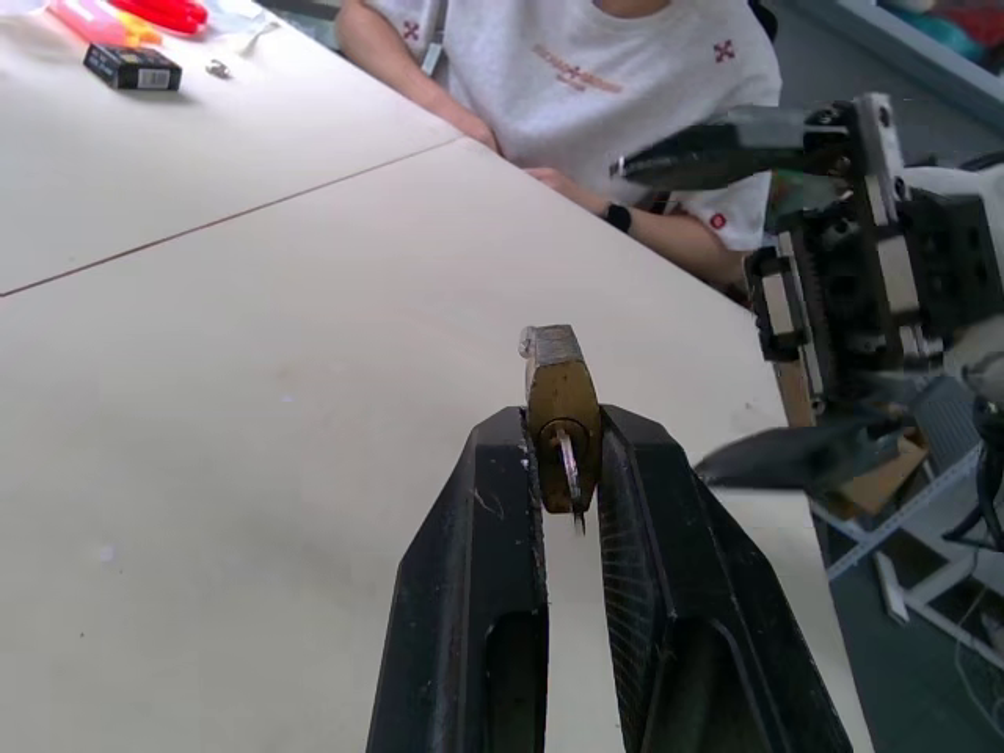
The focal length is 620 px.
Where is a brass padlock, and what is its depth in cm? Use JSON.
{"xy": [562, 413], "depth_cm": 9.5}
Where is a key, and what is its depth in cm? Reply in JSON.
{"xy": [571, 476], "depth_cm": 9.0}
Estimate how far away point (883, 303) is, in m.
0.17
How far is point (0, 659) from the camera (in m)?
0.14
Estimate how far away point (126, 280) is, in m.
0.25
